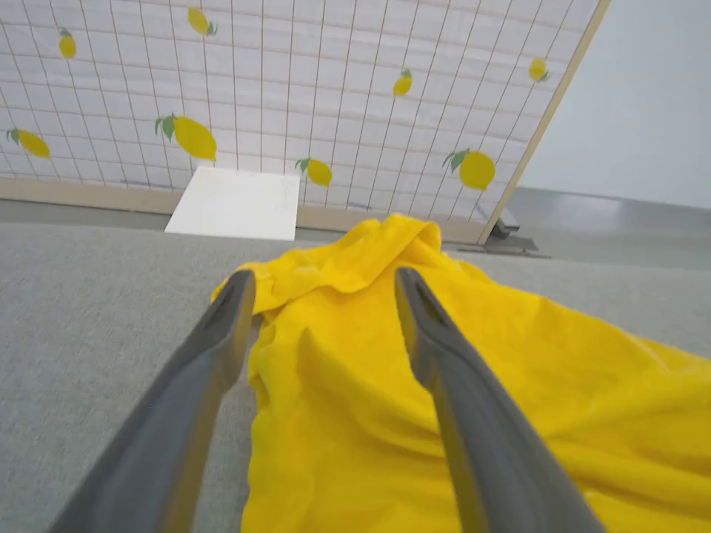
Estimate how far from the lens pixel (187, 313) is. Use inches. 8.3
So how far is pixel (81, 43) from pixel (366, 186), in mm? 592
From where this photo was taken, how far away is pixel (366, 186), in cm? 80.2
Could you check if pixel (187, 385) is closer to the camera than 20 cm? yes
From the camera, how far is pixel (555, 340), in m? 0.222
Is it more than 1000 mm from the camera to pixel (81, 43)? no
